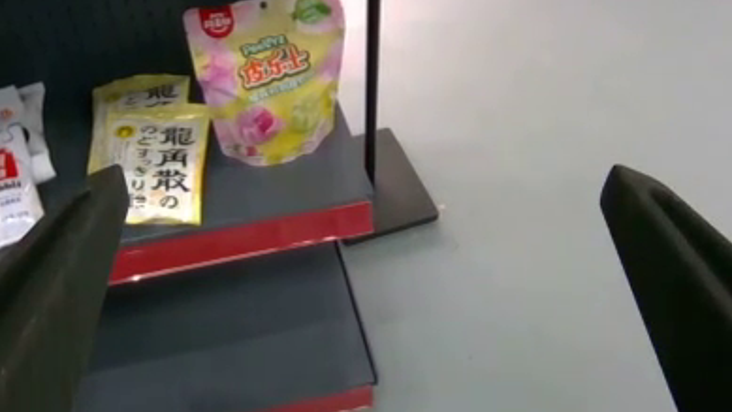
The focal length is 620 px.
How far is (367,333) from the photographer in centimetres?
119.0

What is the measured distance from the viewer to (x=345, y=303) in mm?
1122

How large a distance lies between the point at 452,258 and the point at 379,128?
1.252 ft

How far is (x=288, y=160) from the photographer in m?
0.768

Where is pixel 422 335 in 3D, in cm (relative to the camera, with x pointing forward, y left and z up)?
(120.2, -10.9, -25.1)

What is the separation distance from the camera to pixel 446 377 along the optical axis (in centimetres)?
115.2

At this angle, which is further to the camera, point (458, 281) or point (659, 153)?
point (659, 153)

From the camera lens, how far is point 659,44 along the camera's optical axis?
1827 millimetres

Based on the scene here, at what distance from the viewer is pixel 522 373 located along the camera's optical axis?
1.170 metres

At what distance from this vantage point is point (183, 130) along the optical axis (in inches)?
30.07

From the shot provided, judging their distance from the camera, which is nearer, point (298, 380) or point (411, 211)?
point (298, 380)

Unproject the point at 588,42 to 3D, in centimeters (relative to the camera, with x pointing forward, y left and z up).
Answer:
(180.6, -62.5, 46.0)

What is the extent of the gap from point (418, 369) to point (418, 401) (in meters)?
0.061

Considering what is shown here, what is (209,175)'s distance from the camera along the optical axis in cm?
74.4

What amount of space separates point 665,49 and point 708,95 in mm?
186

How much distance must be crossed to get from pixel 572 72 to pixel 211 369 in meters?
1.250

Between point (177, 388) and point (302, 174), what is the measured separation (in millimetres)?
488

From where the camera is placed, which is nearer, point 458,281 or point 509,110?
point 458,281

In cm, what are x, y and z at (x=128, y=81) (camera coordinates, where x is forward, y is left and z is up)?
(83.4, 32.5, 17.1)

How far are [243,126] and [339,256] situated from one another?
510mm

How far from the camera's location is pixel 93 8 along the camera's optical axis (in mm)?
768

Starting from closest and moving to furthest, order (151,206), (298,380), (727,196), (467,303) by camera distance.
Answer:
(151,206) → (298,380) → (467,303) → (727,196)

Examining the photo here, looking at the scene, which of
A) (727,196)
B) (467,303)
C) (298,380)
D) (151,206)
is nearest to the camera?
(151,206)
